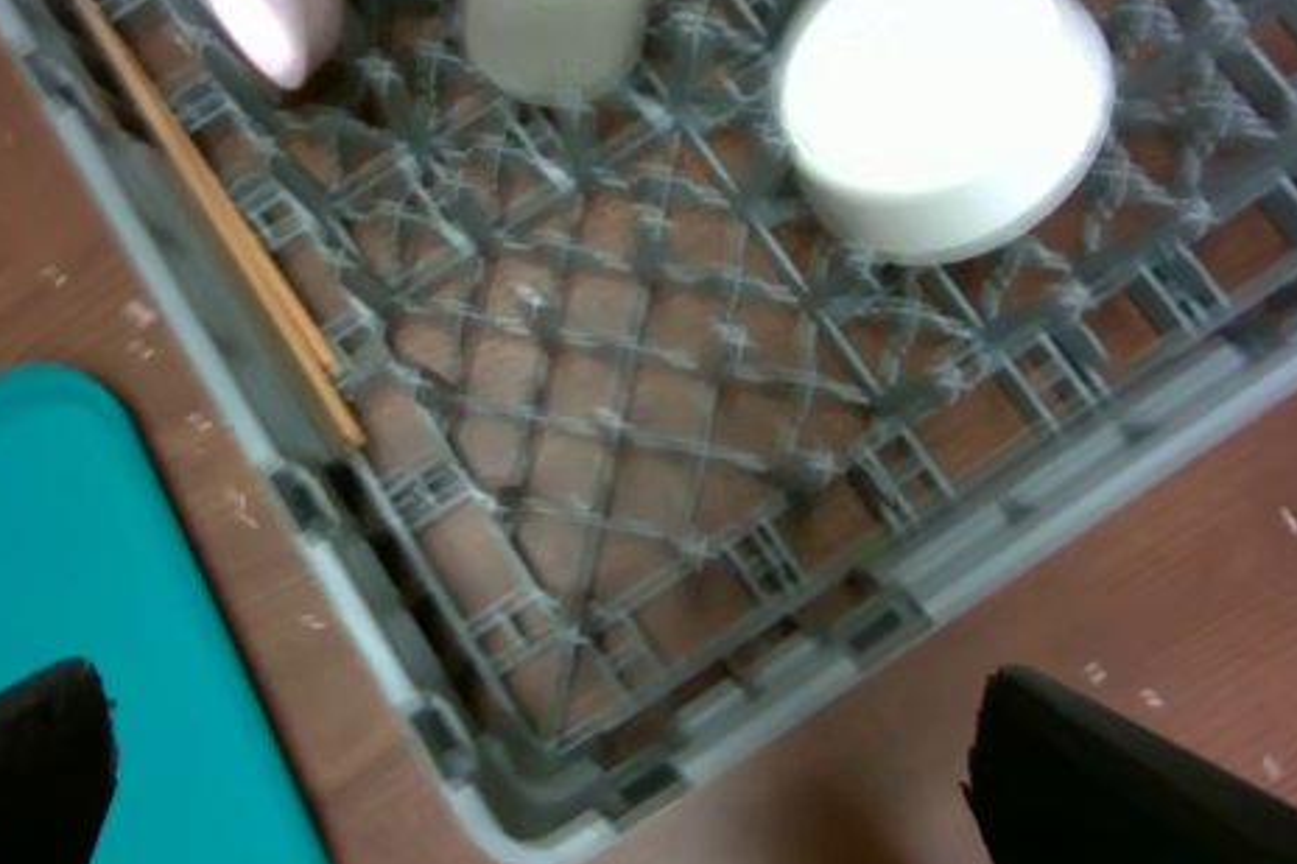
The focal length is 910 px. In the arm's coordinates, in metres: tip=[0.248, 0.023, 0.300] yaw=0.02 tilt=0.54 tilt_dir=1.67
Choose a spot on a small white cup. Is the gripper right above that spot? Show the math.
Small white cup: pixel (943, 104)
Spot straight below the gripper: (575, 533)
Offset right in the picture ≈ 0.128 m
Offset up in the picture ≈ 0.153 m
Picture right, in the arm's axes = (cos(yaw), sin(yaw)) = (cos(0.02), sin(0.02)) = (1.000, 0.020)
Picture up, in the arm's axes = (-sin(yaw), cos(yaw)) = (-0.020, 1.000)
Move = offset right * picture right + offset up * picture up = 0.128 * (1.000, 0.020) + 0.153 * (-0.020, 1.000) = (0.125, 0.156) m
Target = tip + move = (0.248, 0.023) + (0.125, 0.156) = (0.373, 0.179) m
Length of the move = sqrt(0.125^2 + 0.156^2) = 0.200 m
Lined up (within 0.02 m)? 0.200 >= 0.02, so no
